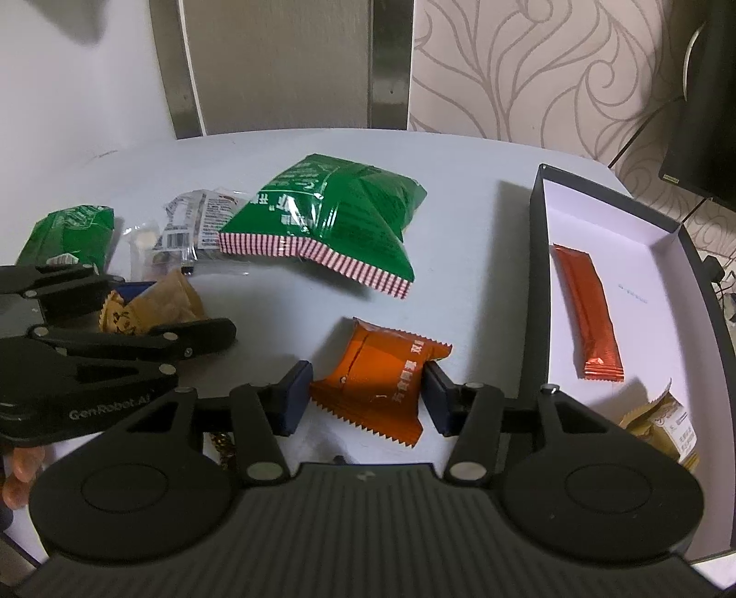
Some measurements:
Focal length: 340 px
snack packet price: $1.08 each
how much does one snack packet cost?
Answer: $1.08 each
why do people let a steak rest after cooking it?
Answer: resting helps the meat hold on to its juices when you cut it.
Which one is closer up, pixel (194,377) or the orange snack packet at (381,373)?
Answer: The orange snack packet at (381,373).
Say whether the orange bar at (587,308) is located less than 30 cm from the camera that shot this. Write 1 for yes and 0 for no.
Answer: 1
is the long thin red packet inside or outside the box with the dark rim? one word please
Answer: inside
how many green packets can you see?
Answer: there are two green packets.
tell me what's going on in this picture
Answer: a black gripper is holding an orange packet over a white table, with other wrapped packets around and a dark-rimmed white box on the right.
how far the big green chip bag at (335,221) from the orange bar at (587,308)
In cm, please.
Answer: 16.9 cm.
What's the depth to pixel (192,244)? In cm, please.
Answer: 21.2 cm.
